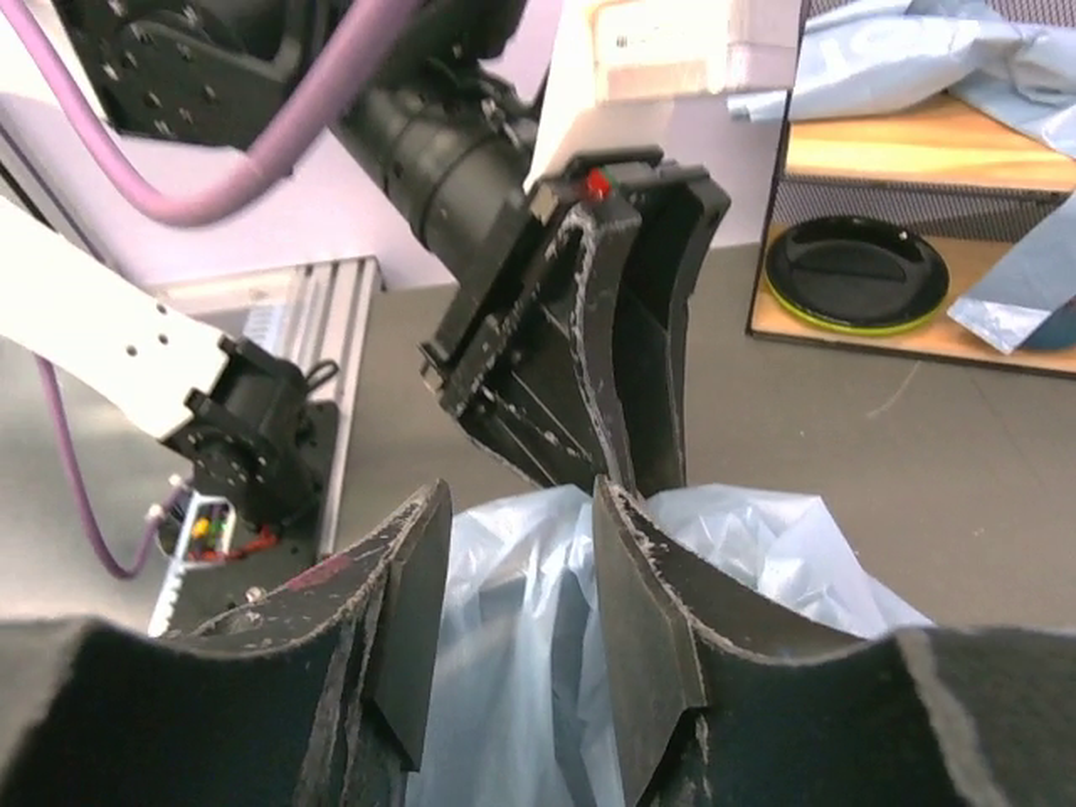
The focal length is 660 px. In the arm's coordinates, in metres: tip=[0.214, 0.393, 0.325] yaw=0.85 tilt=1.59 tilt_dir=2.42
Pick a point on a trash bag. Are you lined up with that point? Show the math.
Trash bag: at (522, 713)
Going straight down, the gripper lands at: (541, 613)
Offset right in the picture ≈ -0.007 m
Offset up in the picture ≈ -0.022 m
Picture right, in the arm's axes = (cos(yaw), sin(yaw)) = (cos(0.85), sin(0.85)) = (0.660, 0.751)
Picture up, in the arm's axes = (-sin(yaw), cos(yaw)) = (-0.751, 0.660)
Move = offset right × picture right + offset up × picture up = -0.007 × (0.660, 0.751) + (-0.022) × (-0.751, 0.660) = (0.012, -0.020) m
New position = tip + move = (0.214, 0.393) + (0.012, -0.020) = (0.226, 0.373) m
Distance to move = √(0.012² + (-0.020)²) = 0.023 m
Lined up (within 0.02 m)? 0.023 ≥ 0.02, so no
